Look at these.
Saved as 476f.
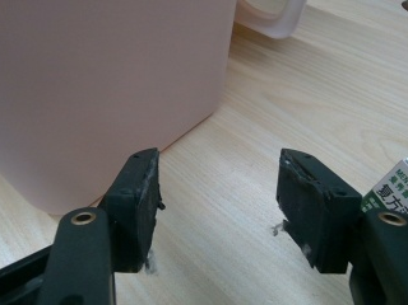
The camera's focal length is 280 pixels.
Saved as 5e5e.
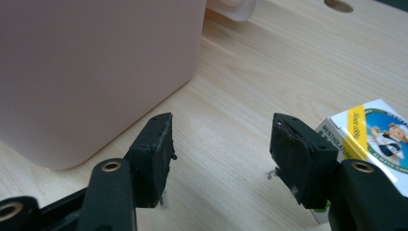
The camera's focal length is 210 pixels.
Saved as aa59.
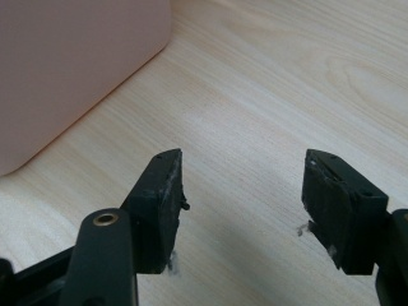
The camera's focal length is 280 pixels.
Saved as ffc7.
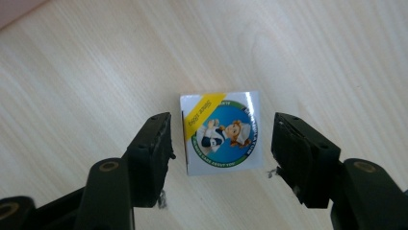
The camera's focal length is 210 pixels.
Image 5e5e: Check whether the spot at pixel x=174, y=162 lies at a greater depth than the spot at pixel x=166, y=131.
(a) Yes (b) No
a
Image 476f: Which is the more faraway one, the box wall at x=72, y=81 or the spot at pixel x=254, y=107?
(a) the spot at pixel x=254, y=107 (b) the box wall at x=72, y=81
a
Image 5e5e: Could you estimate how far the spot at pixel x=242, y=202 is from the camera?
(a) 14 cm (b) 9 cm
a
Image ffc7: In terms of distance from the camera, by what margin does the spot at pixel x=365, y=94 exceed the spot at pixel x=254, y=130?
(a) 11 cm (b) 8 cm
b
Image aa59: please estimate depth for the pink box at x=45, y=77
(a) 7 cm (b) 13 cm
b
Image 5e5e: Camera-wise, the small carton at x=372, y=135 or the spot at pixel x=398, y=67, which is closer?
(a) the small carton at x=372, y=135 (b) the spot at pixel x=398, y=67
a
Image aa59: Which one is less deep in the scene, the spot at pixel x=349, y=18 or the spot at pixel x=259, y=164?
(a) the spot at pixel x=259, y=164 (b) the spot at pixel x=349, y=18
a
